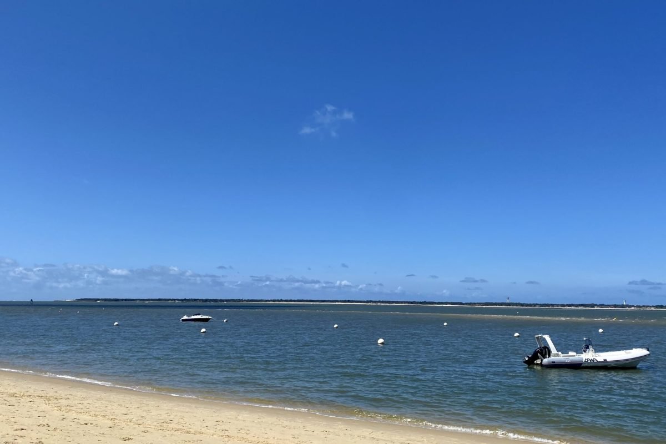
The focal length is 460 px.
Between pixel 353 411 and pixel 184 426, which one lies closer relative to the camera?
pixel 184 426

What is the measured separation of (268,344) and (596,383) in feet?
96.7

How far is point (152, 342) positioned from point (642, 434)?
146 feet

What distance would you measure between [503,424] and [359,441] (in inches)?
282

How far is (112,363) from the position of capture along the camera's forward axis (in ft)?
107

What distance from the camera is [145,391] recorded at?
75.5 ft

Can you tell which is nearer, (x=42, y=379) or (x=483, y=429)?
(x=483, y=429)

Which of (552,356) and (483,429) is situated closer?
(483,429)

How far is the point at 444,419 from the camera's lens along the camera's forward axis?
18.8m

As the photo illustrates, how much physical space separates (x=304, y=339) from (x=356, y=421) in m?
37.6

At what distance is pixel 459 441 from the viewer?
1514cm

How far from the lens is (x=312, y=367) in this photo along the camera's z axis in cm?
3161

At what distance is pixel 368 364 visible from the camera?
3378 cm

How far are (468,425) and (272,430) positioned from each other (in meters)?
7.78

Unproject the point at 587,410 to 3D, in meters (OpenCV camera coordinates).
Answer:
(11.73, 8.71, 21.23)

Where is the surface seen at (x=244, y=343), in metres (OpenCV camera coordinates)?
(-9.45, 12.94, 49.16)

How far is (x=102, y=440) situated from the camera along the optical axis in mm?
12758

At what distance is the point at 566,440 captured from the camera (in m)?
16.3

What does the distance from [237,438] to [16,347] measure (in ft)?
125

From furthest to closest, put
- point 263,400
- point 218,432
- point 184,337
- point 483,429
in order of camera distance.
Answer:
1. point 184,337
2. point 263,400
3. point 483,429
4. point 218,432

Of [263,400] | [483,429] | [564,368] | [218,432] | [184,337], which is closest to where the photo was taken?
[218,432]

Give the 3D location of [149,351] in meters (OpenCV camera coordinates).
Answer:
(-15.99, 11.30, 40.16)

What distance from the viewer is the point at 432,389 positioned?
24484 millimetres
